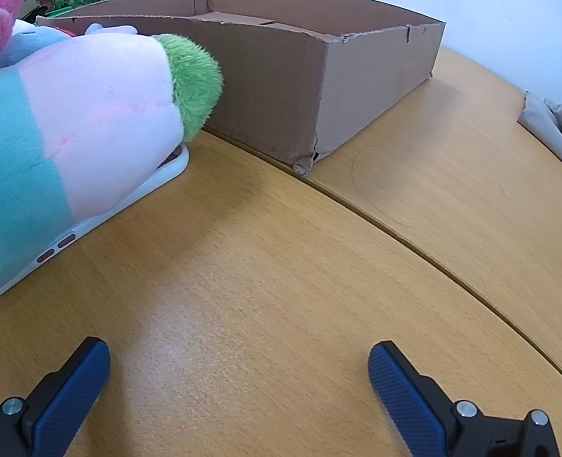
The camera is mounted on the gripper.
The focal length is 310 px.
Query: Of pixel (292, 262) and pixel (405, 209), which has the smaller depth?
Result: pixel (292, 262)
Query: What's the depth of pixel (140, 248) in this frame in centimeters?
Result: 13.6 cm
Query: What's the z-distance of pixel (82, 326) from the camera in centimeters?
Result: 10.5 cm
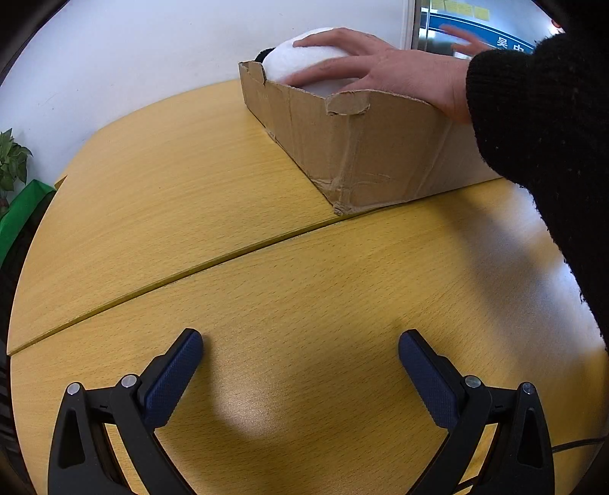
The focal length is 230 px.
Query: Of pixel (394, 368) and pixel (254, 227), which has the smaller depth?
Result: pixel (394, 368)
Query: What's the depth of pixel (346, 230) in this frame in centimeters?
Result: 16.0 cm
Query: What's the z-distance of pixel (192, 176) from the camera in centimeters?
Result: 20.5 cm
